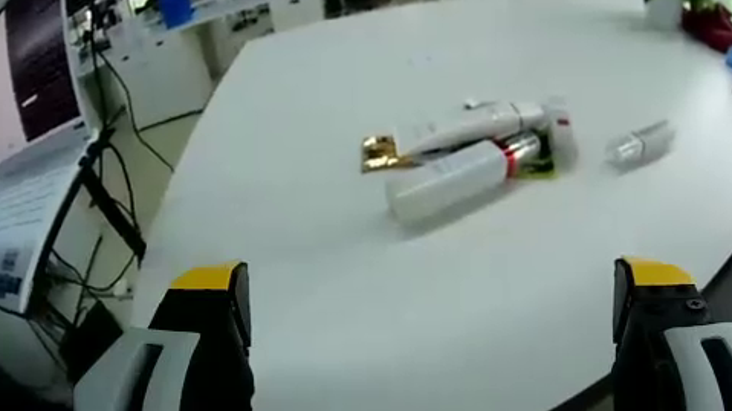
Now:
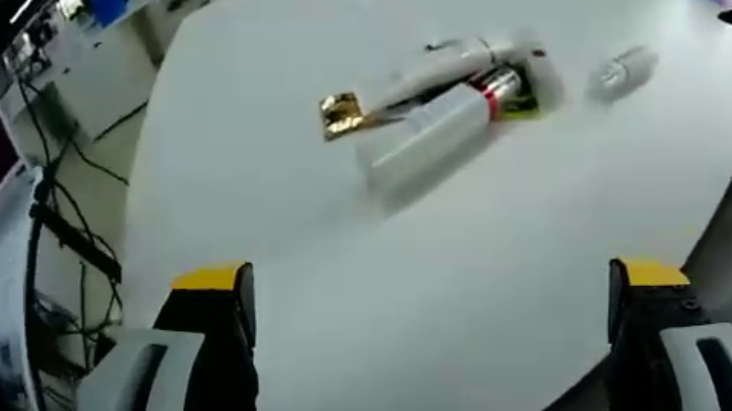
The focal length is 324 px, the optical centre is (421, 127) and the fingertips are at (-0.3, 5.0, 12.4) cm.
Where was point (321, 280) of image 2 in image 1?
[330, 287]
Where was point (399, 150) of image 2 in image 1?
[421, 189]
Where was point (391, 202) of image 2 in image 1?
[410, 233]
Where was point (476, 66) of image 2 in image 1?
[504, 127]
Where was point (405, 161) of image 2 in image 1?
[424, 199]
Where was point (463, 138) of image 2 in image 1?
[480, 188]
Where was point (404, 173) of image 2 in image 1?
[423, 209]
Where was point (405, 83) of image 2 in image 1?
[439, 134]
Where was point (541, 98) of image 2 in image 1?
[558, 162]
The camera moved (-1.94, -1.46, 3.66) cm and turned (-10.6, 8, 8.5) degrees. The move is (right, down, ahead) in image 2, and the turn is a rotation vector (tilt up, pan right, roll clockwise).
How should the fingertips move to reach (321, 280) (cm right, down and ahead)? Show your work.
In image 1: (330, 287)
Lens distortion: too large to triangulate
Depth by eye ≈ 21.6 cm
Right of the camera ≈ -7.5 cm
Down from the camera ≈ 11.5 cm
Offset = (right, down, depth) − fingertips = (-7.5, 11.5, 21.6) − (-0.3, 5.0, 12.4) = (-7.2, 6.5, 9.2) cm
Would closing now pinch that exact spot? no
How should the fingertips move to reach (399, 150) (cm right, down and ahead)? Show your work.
In image 1: (421, 189)
Lens distortion: small
With the camera's turn undone = (421, 189) rotated by (10.6, -8, -8.5) degrees = (381, 131)
Shift in y = 131 − 150 = -19 px
Pixels from centre = 131 − 127 = 4 px
Depth = (focal length × move down − pixels from centre × move ahead) / shift = (324 × (-1.46) − 4 × 3.66) / (-19) = (-473.04 − 14.64) / (-19) = -487.68 / (-19) = 25.7 cm
Right of the camera = (x − centre x) × depth / focal length = (399 − 421) × 25.7 / 324 = -1.7 cm
Down from the camera = (y − centre y) × depth / focal length = (150 − 127) × 25.7 / 324 = 1.8 cm
Offset = (right, down, depth) − fingertips = (-1.7, 1.8, 25.7) − (-0.3, 5.0, 12.4) = (-1.4, -3.2, 13.3) cm
Would closing now pinch that exact spot? no
